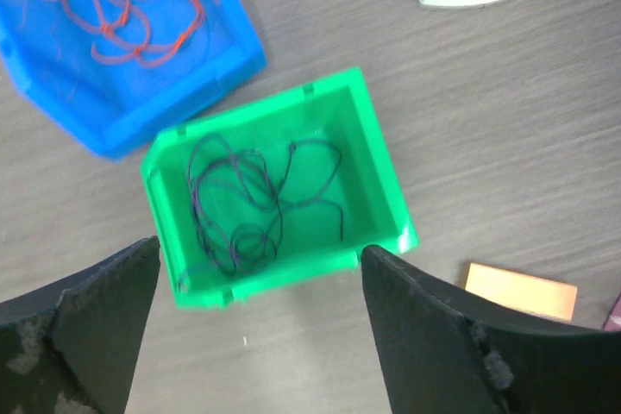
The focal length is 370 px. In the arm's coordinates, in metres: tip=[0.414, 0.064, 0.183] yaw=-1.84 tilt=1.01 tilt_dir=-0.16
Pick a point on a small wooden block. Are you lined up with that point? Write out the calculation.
Small wooden block: pixel (534, 295)
Going straight down, the gripper lands at: (296, 251)
Gap right in the picture ≈ 0.178 m
Gap up in the picture ≈ -0.032 m
Picture right, in the arm's axes = (cos(yaw), sin(yaw)) = (cos(-1.84), sin(-1.84)) = (-0.266, -0.964)
Picture up, in the arm's axes = (-sin(yaw), cos(yaw)) = (0.964, -0.266)
Move = gap right · picture right + gap up · picture up = 0.178 · (-0.266, -0.964) + (-0.032) · (0.964, -0.266) = (-0.078, -0.163) m
Target = tip + move = (0.414, 0.064) + (-0.078, -0.163) = (0.336, -0.099) m
Length of the move = √((-0.078)² + (-0.163)²) = 0.181 m
Lined up (within 0.02 m)? 0.181 ≥ 0.02, so no
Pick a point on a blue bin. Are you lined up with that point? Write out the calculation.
Blue bin: pixel (112, 103)
Going straight down, the gripper lands at: (296, 251)
Gap right in the picture ≈ -0.167 m
Gap up in the picture ≈ 0.133 m
Picture right, in the arm's axes = (cos(yaw), sin(yaw)) = (cos(-1.84), sin(-1.84)) = (-0.266, -0.964)
Picture up, in the arm's axes = (-sin(yaw), cos(yaw)) = (0.964, -0.266)
Move = gap right · picture right + gap up · picture up = -0.167 · (-0.266, -0.964) + 0.133 · (0.964, -0.266) = (0.173, 0.126) m
Target = tip + move = (0.414, 0.064) + (0.173, 0.126) = (0.587, 0.190) m
Length of the move = √(0.173² + 0.126²) = 0.214 m
Lined up (within 0.02 m)? 0.214 ≥ 0.02, so no
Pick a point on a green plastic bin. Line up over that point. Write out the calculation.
Green plastic bin: pixel (323, 109)
Going straight down, the gripper lands at: (296, 251)
Gap right in the picture ≈ 0.025 m
Gap up in the picture ≈ 0.100 m
Picture right, in the arm's axes = (cos(yaw), sin(yaw)) = (cos(-1.84), sin(-1.84)) = (-0.266, -0.964)
Picture up, in the arm's axes = (-sin(yaw), cos(yaw)) = (0.964, -0.266)
Move = gap right · picture right + gap up · picture up = 0.025 · (-0.266, -0.964) + 0.100 · (0.964, -0.266) = (0.090, -0.051) m
Target = tip + move = (0.414, 0.064) + (0.090, -0.051) = (0.504, 0.013) m
Length of the move = √(0.090² + (-0.051)²) = 0.103 m
Lined up before moving (within 0.02 m)? 0.103 ≥ 0.02, so no
